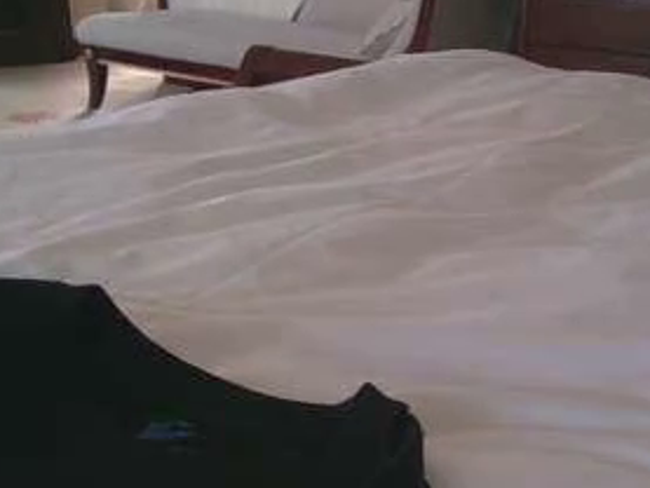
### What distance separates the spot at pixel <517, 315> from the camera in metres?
0.59 meters

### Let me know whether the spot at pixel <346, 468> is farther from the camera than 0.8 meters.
no

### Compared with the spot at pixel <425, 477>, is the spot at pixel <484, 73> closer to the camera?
no

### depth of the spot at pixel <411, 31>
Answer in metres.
3.15 meters

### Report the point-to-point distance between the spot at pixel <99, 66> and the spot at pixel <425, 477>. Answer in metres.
3.92 meters

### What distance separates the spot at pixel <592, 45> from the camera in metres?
3.04 meters

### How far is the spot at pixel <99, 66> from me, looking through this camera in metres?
4.13 meters

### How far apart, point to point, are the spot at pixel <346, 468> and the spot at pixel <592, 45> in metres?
2.86 meters

